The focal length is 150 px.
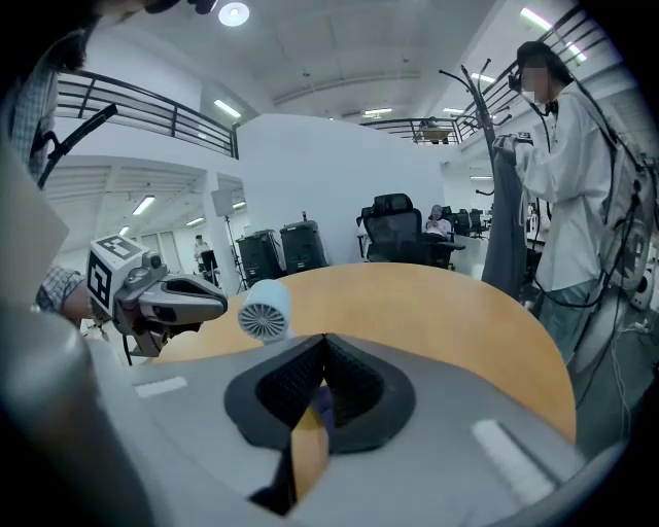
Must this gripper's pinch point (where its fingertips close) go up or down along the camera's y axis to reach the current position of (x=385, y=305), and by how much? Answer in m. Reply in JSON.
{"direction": "down", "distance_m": 0.071}

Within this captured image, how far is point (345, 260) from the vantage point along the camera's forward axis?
8.576 ft

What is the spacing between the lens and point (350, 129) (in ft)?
6.99

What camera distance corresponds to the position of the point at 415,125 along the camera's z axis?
9.598ft

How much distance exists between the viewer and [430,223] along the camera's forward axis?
197.4 cm

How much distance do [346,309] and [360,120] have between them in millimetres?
6397

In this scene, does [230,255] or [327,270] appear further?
[230,255]

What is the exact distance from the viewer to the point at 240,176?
256.5 cm

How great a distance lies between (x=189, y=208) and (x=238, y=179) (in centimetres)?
226.5

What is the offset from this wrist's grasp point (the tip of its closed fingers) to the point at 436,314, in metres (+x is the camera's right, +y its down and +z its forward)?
(0.253, 0.074, 0.195)

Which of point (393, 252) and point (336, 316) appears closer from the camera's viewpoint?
point (336, 316)

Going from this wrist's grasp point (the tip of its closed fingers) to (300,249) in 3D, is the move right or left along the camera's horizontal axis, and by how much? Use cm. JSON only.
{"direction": "left", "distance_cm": 39.1}

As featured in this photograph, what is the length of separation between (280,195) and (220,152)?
1.42m

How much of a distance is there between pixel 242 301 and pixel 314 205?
2200mm

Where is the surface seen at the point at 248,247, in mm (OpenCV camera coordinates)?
(-1238, -176, 2253)

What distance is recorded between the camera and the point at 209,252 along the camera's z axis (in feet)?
9.10

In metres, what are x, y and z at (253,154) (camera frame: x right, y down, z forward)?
(-1.410, -1.970, 2.448)

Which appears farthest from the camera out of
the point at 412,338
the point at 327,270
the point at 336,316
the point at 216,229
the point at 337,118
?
the point at 337,118

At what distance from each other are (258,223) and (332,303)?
2.73m

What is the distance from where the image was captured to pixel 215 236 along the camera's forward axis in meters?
2.11

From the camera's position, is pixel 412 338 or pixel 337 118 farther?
pixel 337 118

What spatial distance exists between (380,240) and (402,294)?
86.1 centimetres

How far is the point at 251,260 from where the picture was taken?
2292mm

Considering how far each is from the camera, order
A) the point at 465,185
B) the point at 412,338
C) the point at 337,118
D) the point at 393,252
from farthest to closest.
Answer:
1. the point at 337,118
2. the point at 465,185
3. the point at 393,252
4. the point at 412,338

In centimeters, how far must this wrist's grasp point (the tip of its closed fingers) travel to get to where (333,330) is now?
25.8

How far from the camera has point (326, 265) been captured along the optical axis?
8.241 feet

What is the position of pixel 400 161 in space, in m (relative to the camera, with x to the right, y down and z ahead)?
(1.168, -1.596, 2.152)
